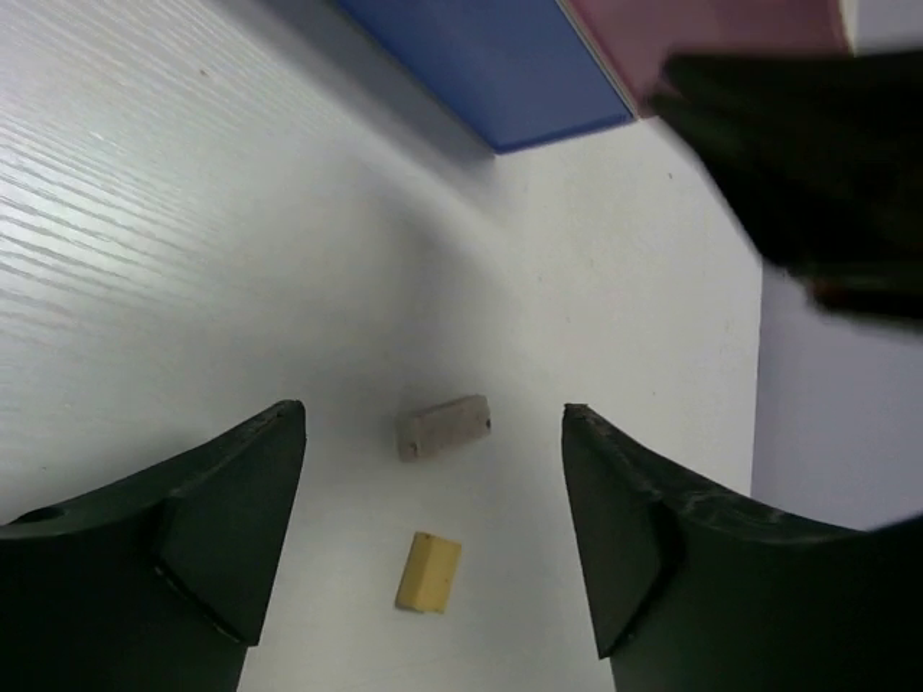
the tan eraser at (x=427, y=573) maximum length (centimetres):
3.3
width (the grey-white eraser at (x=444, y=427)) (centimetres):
2.2
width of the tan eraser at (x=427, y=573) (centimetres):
2.3
